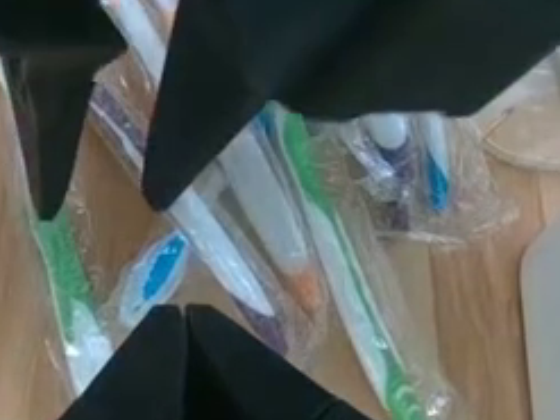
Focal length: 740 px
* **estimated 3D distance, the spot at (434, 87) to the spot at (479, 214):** 16.9cm
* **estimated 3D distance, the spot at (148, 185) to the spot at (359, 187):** 7.4cm
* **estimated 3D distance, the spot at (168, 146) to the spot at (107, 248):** 4.4cm
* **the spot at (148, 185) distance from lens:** 21.1cm
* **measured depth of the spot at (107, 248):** 22.6cm
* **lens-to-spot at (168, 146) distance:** 20.2cm
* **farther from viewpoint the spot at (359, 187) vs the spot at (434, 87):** The spot at (359, 187)
